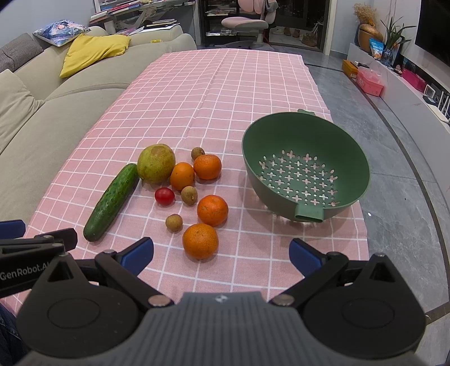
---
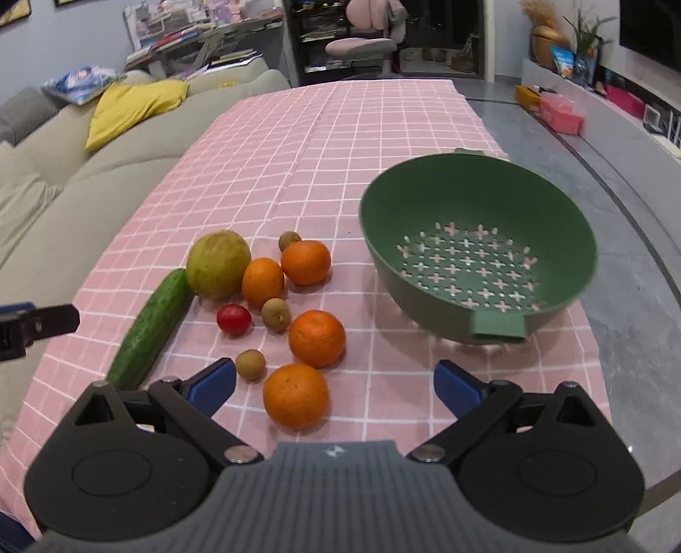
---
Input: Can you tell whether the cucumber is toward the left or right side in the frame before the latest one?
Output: left
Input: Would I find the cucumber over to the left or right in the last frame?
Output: left
